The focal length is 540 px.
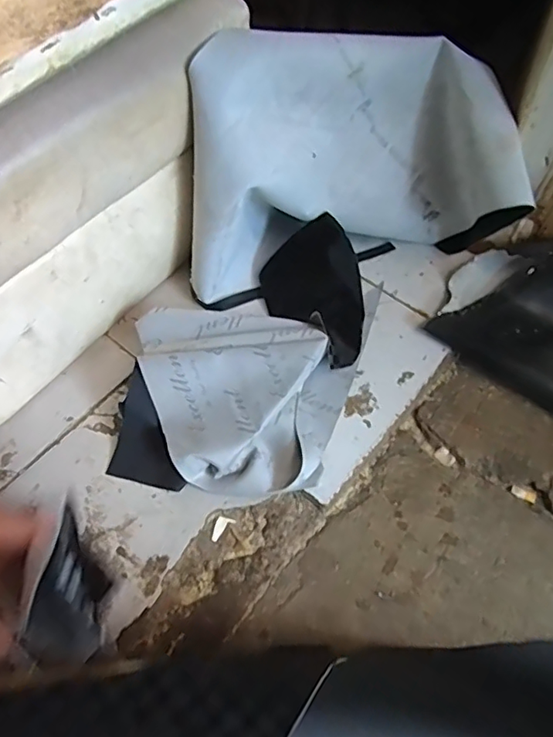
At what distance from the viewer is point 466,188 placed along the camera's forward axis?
66.0 cm

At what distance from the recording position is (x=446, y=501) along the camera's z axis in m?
0.60

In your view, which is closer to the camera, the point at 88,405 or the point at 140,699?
the point at 140,699

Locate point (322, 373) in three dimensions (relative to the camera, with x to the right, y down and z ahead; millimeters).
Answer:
(58, 6, 675)

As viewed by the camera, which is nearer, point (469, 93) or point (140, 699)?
point (140, 699)

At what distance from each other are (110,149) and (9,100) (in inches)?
4.23

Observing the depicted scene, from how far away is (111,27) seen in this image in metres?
0.50

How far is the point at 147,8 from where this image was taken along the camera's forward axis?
52.6 centimetres

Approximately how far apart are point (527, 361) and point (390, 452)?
0.704 ft

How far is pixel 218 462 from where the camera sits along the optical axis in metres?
0.59

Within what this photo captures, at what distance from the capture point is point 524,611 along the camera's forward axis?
1.765 feet

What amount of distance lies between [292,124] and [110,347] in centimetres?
35.8

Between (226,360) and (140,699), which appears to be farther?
(226,360)

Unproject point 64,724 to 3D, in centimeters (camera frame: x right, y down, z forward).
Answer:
(-13.8, 23.2, 34.9)

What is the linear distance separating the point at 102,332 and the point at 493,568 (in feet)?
1.78

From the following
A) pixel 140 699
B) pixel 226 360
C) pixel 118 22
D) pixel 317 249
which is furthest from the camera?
pixel 317 249

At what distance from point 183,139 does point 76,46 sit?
0.509 feet

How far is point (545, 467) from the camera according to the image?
0.62 meters

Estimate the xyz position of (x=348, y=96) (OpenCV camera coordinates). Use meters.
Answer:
(0.085, -0.320, 0.628)

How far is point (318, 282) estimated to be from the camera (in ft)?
2.31

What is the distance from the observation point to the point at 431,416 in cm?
66.3

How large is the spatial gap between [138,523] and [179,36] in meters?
0.52

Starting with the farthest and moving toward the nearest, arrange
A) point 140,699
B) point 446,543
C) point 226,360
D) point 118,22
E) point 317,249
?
point 317,249, point 226,360, point 446,543, point 118,22, point 140,699
